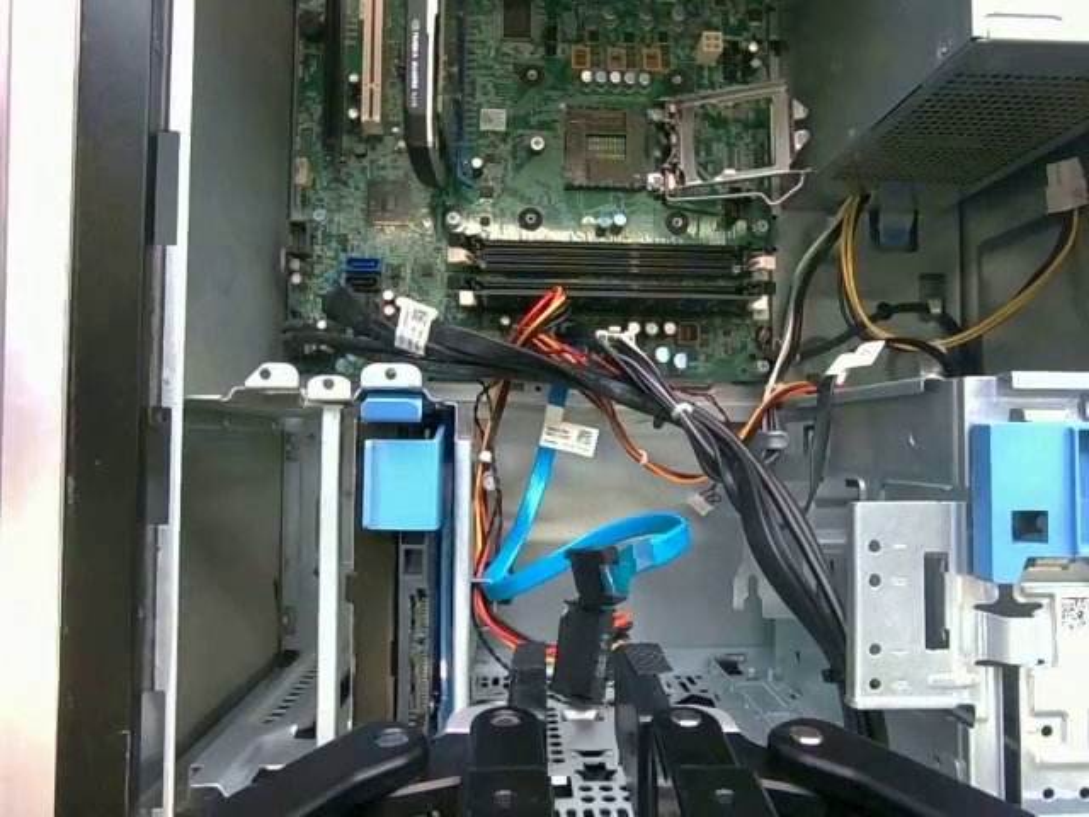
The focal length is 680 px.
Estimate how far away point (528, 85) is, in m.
0.348
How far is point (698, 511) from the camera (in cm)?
36.0
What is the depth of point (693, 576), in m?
0.360
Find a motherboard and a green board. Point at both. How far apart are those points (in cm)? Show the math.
Motherboard: at (501, 152), depth ≈ 34.7 cm
Green board: at (591, 63), depth ≈ 35.0 cm
Offset across the image ≈ 6.7 cm
Depth offset = 35.0 - 34.7 = 0.3 cm
Distance = √(offset across the image² + depth offset²) = √(6.7² + 0.3²) = 6.7 cm
